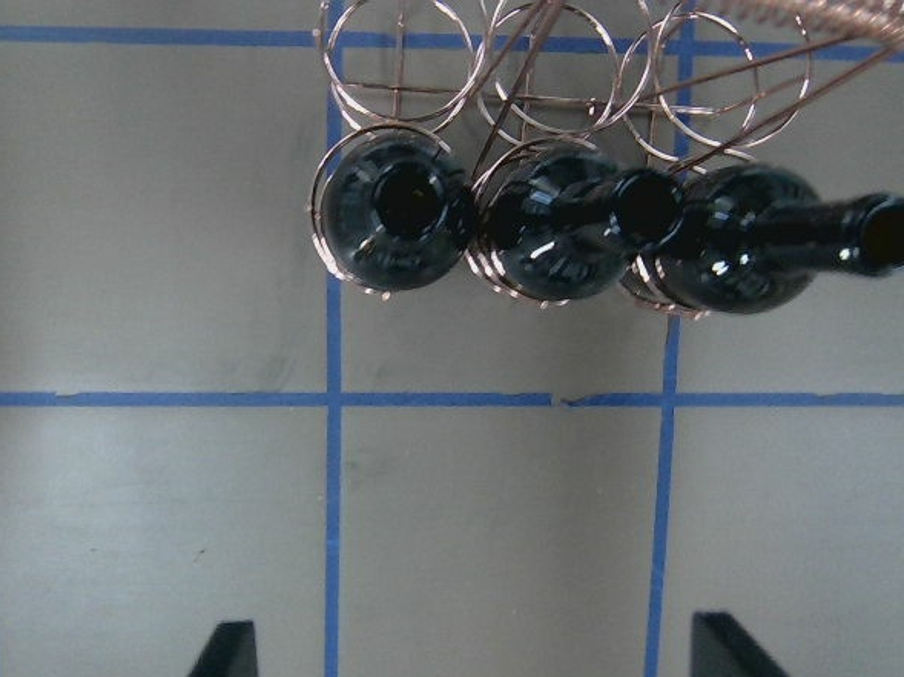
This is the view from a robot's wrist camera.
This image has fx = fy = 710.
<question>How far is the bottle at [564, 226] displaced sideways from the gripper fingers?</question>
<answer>2.0 inches to the right</answer>
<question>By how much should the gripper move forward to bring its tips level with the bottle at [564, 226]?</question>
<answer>5.9 inches</answer>
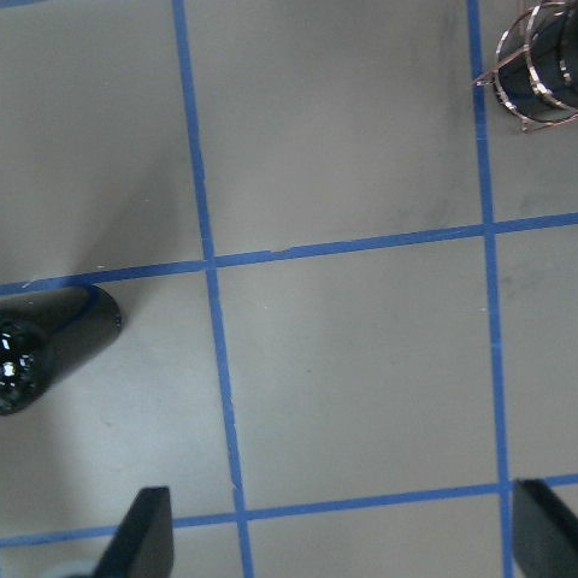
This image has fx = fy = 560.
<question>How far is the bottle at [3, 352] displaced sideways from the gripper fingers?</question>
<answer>7.4 inches to the left</answer>
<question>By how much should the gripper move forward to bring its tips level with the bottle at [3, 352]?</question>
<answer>6.8 inches</answer>
